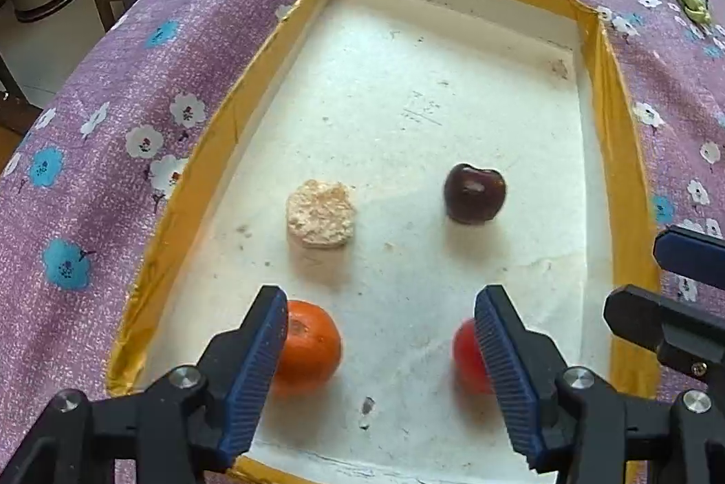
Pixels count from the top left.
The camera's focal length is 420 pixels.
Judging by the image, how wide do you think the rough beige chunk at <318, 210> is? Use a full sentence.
The span of the rough beige chunk at <318, 210> from edge to edge is 29mm.
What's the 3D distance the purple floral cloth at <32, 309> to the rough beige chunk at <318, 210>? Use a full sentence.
Between the purple floral cloth at <32, 309> and the rough beige chunk at <318, 210>, the distance is 138mm.
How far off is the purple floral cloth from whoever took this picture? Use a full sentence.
The camera is separated from the purple floral cloth by 130mm.
